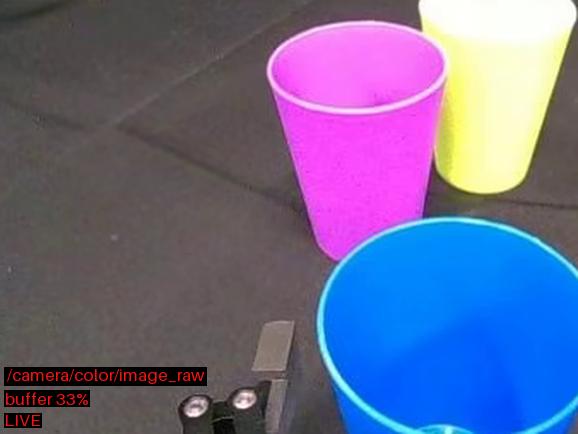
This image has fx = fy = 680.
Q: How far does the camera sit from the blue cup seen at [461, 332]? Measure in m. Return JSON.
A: {"result_m": 0.191}
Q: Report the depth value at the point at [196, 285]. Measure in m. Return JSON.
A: {"result_m": 0.275}
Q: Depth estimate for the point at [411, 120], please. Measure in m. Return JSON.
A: {"result_m": 0.218}
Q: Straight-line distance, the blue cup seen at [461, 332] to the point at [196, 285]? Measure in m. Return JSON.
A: {"result_m": 0.120}
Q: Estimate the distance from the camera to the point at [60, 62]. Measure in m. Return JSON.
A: {"result_m": 0.427}
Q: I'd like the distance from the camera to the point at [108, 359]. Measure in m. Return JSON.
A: {"result_m": 0.253}
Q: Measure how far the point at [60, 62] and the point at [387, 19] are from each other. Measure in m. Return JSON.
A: {"result_m": 0.205}
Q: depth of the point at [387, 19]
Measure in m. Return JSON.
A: {"result_m": 0.440}
